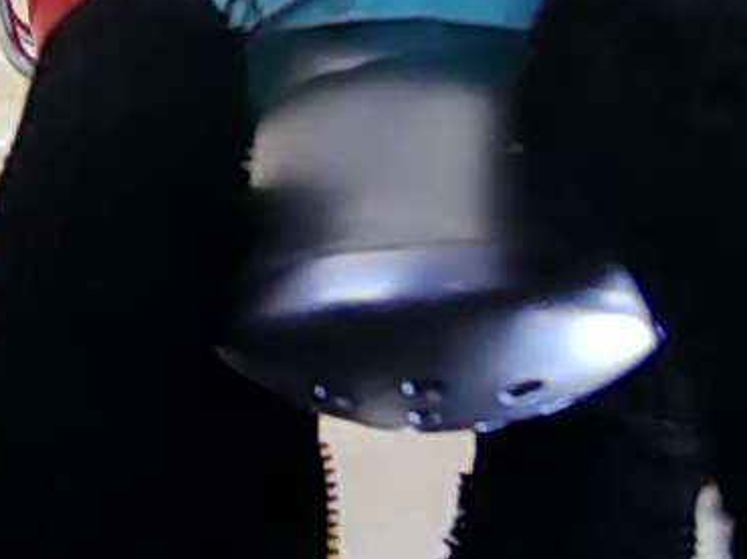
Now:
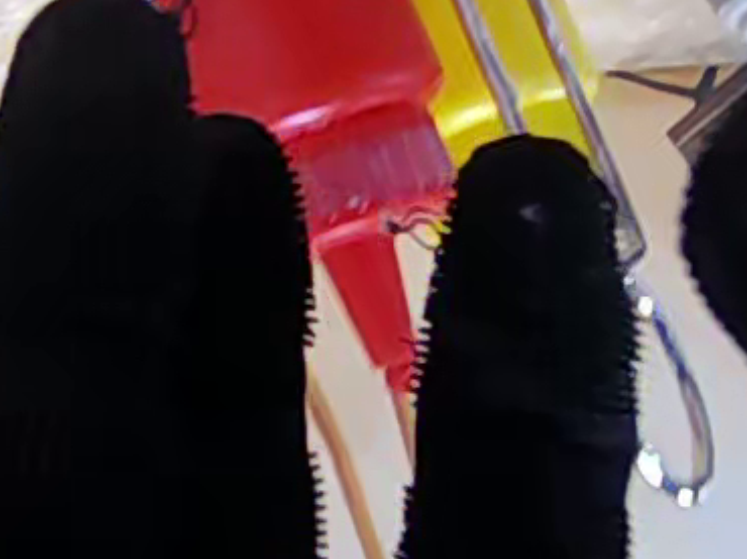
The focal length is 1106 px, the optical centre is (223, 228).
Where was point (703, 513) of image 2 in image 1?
out of view
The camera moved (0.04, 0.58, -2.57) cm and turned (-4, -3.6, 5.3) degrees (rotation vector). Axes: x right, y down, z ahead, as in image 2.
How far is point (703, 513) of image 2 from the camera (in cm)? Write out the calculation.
Match in image 1: out of view, so can't triangulate
Estimated depth: about 54.5 cm
